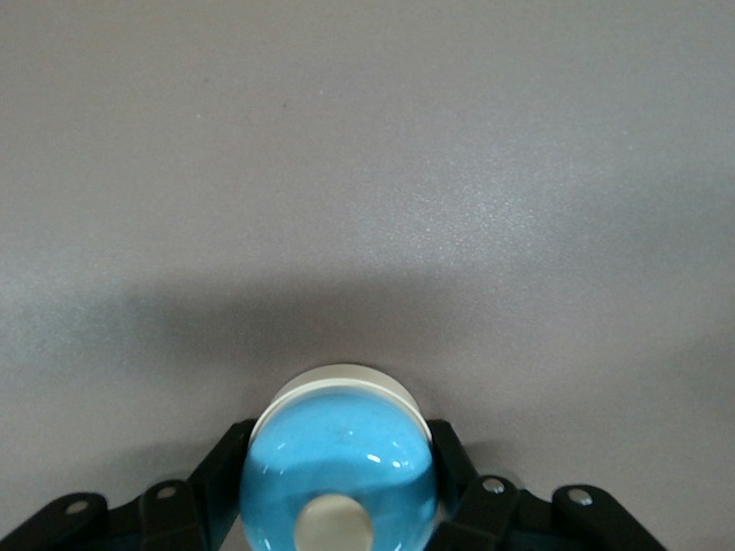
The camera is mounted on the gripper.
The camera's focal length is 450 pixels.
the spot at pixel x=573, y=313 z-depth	0.146 metres
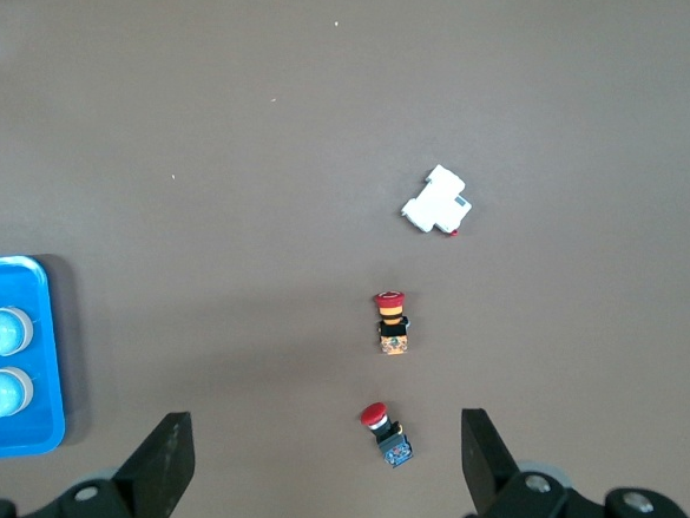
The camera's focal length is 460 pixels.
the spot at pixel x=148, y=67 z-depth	0.599 metres
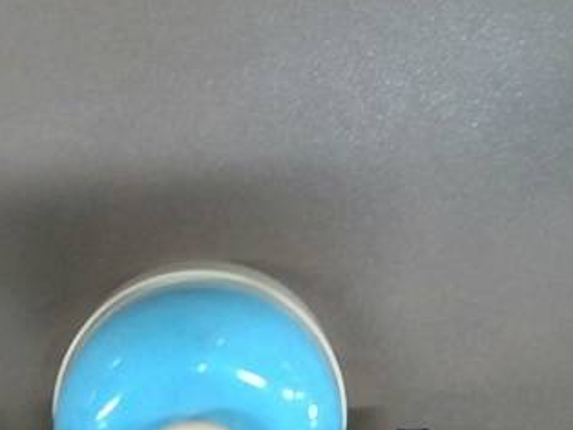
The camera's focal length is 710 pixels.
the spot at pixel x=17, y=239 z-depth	0.156 metres
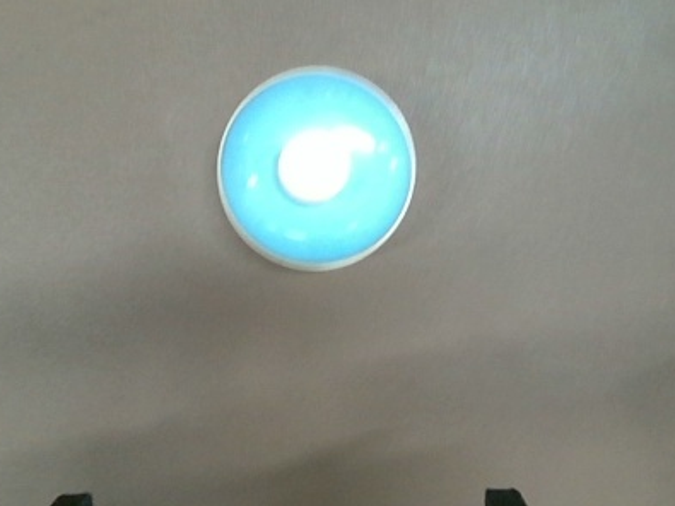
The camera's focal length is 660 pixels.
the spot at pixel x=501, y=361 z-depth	0.227 metres
